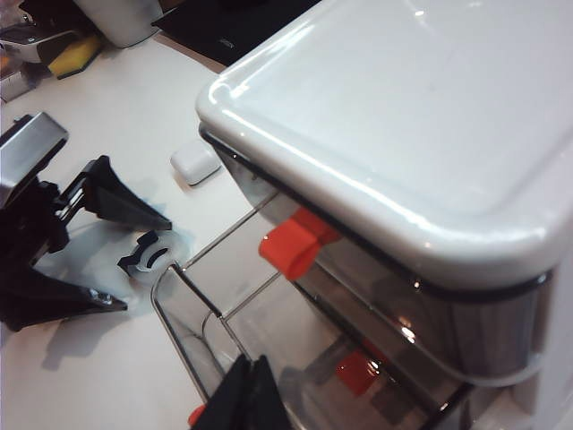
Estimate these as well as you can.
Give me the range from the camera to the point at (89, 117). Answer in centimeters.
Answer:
about 62.6 cm
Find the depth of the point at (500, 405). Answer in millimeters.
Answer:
about 139 mm
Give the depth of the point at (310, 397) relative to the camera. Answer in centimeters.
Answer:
about 22.5 cm
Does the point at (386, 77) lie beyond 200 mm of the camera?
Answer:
no
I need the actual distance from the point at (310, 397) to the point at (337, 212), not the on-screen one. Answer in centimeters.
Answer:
about 16.4 cm
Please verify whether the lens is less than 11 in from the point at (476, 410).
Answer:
yes
